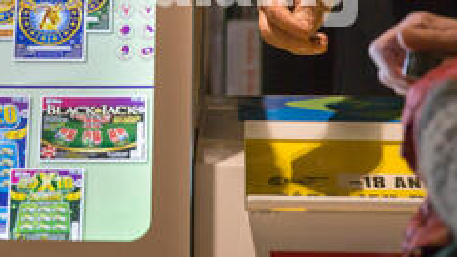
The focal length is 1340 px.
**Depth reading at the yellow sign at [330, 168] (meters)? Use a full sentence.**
The yellow sign at [330, 168] sits 1.70 m from the camera.

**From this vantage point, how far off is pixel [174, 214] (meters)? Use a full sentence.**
Looking through the camera, pixel [174, 214] is about 1.65 m away.

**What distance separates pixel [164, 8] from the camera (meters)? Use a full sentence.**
The z-distance from the camera to pixel [164, 8] is 1.70 m.

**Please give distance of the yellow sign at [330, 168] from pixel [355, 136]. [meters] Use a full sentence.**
Measured point to point, the yellow sign at [330, 168] and pixel [355, 136] are 0.06 m apart.

